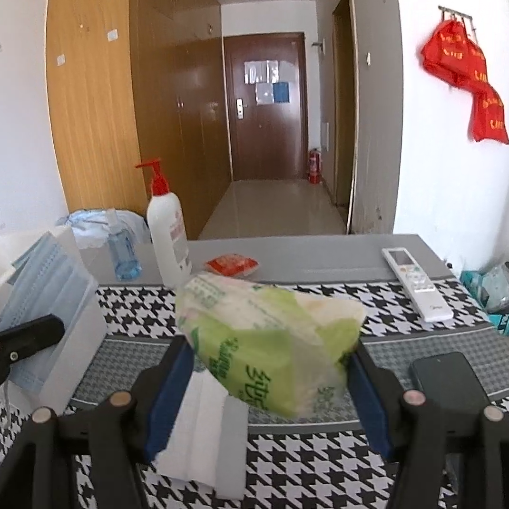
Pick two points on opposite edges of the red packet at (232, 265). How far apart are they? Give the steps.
True size ≈ 8.7 cm
Edge pixels: (205, 265), (258, 265)
Size in the image = 258 - 205 = 53 px
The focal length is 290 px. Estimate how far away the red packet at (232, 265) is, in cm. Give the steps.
Distance from the camera = focal length × true size / size in the image = 290 × 8.7 / 53 = 47.6 cm
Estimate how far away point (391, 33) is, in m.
0.942
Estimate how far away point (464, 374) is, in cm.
24.5
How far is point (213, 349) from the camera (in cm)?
10.1
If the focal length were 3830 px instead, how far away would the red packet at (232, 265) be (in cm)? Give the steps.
Distance from the camera = focal length × true size / size in the image = 3830 × 8.7 / 53 = 628.7 cm
